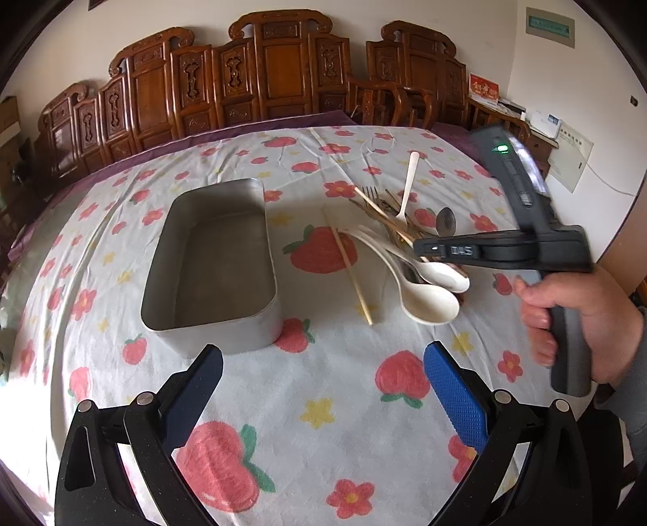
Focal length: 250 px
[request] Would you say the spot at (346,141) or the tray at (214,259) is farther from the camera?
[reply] spot at (346,141)
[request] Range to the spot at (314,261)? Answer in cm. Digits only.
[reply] 27.7
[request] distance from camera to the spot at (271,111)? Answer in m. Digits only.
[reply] 1.033
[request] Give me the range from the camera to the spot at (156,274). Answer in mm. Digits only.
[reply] 202
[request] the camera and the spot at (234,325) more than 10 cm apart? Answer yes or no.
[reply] yes
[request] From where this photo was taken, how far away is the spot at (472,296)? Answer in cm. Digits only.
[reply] 24.7
